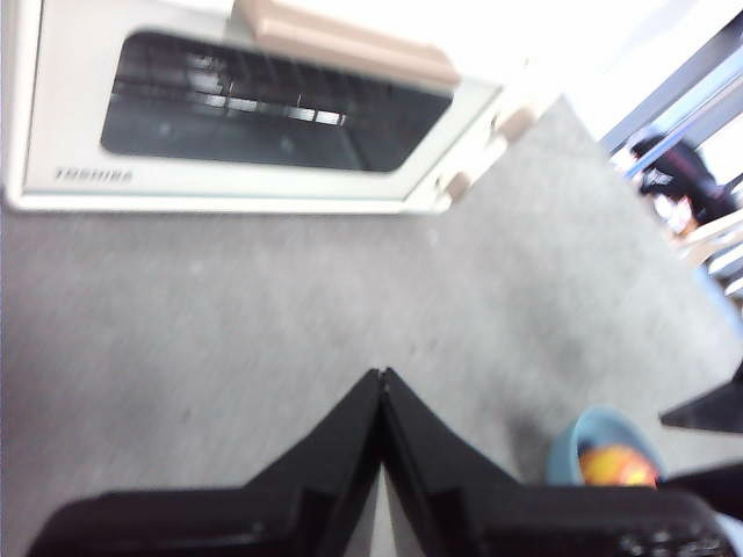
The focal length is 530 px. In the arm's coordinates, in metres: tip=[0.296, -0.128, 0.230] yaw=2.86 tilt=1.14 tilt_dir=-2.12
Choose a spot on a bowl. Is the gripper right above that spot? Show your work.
Bowl: at (575, 447)
Going straight down, the gripper lands: below the image
Offset right in the image ≈ 0.266 m
Offset up in the image ≈ 0.110 m
Image right, in the arm's axes = (cos(yaw), sin(yaw)) = (cos(2.86), sin(2.86)) = (-0.961, 0.278)
Image up, in the arm's axes = (-sin(yaw), cos(yaw)) = (-0.278, -0.961)
Move = offset right × image right + offset up × image up = 0.266 × (-0.961, 0.278) + 0.110 × (-0.278, -0.961) = (-0.286, -0.032) m
Target = tip + move = (0.296, -0.128) + (-0.286, -0.032) = (0.010, -0.160) m
Length of the move = √((-0.286)² + (-0.032)²) = 0.288 m
Lined up (within 0.02 m)? 0.288 ≥ 0.02, so no
